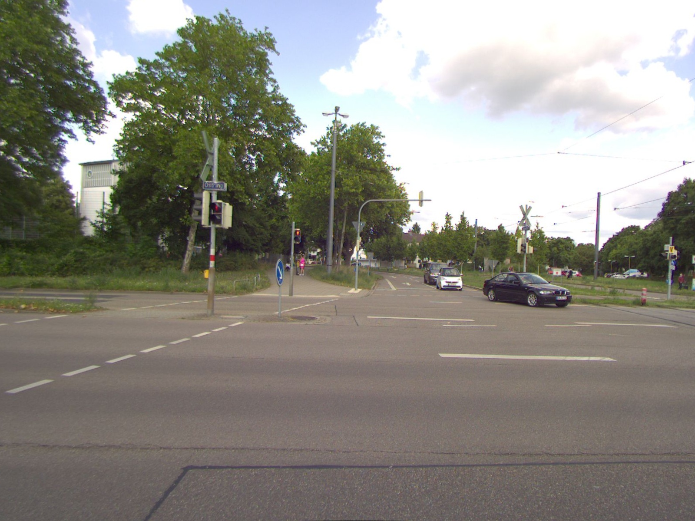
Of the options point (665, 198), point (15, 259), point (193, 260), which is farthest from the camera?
point (665, 198)

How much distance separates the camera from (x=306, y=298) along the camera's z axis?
16878 millimetres

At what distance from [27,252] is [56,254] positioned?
2092mm

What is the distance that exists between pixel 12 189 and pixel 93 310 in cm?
2114

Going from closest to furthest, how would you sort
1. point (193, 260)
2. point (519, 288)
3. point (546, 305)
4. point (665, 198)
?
point (546, 305) → point (519, 288) → point (193, 260) → point (665, 198)

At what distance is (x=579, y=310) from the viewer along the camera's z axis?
1484cm

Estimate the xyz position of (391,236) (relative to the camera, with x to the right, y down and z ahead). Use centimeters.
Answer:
(713, -378, 6969)

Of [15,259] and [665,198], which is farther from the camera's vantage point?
[665,198]

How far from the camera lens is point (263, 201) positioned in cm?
4384

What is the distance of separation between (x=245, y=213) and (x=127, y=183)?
14014 mm

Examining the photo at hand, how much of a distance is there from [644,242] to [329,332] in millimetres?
77150

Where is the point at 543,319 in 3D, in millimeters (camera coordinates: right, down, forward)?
(5437, 1572, 11684)

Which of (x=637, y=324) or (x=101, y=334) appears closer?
(x=101, y=334)

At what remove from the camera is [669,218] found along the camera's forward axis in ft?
151

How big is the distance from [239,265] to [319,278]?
765cm

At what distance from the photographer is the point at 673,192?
46.5 meters

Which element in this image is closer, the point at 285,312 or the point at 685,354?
the point at 685,354

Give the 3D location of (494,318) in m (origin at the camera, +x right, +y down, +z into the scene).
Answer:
(3.99, 1.51, 11.49)

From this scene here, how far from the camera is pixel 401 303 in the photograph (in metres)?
15.8

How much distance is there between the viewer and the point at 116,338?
7.42 m

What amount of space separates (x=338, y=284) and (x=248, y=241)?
1437cm

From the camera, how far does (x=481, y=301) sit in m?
17.7

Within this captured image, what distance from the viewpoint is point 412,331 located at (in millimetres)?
9034
